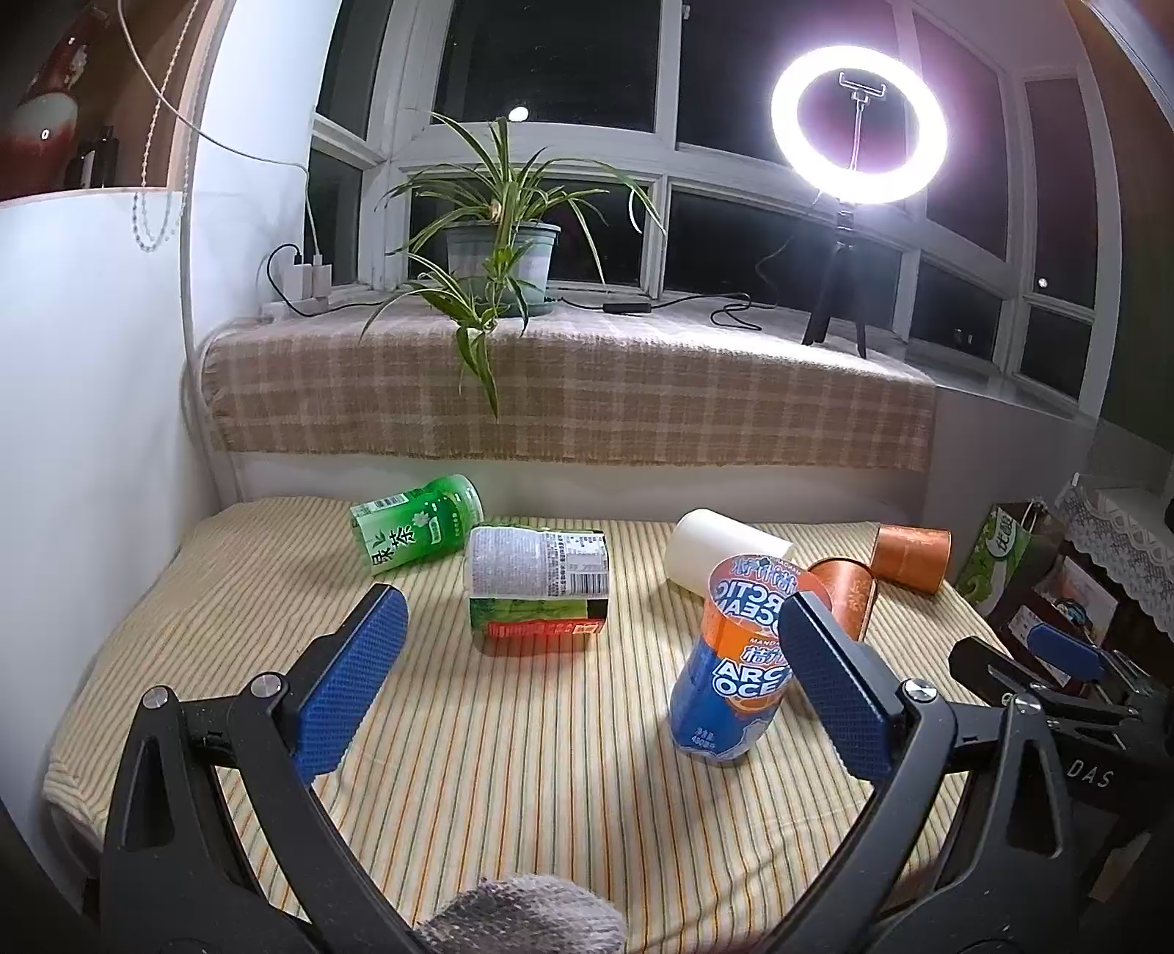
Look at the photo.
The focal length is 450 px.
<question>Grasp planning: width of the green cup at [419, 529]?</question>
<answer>roughly 0.065 m</answer>
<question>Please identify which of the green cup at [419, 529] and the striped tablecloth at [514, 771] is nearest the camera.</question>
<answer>The striped tablecloth is the nearer one.</answer>
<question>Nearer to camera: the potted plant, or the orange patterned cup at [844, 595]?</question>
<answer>Should be the orange patterned cup.</answer>
